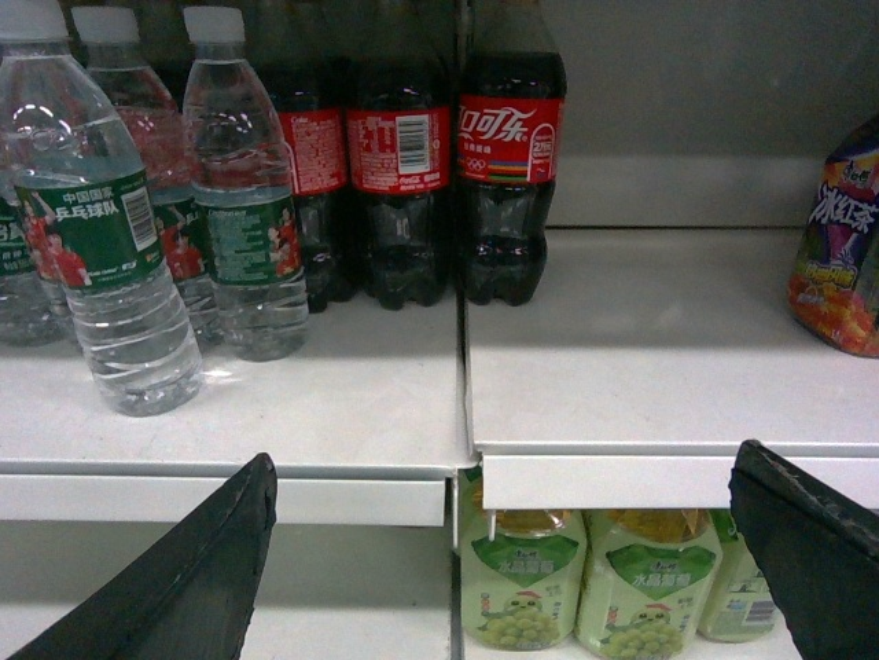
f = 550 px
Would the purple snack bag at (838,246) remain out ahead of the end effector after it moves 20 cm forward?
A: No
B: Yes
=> B
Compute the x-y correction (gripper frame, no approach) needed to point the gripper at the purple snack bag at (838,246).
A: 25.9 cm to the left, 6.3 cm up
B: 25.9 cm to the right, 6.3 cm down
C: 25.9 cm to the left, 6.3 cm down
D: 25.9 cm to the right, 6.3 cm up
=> B
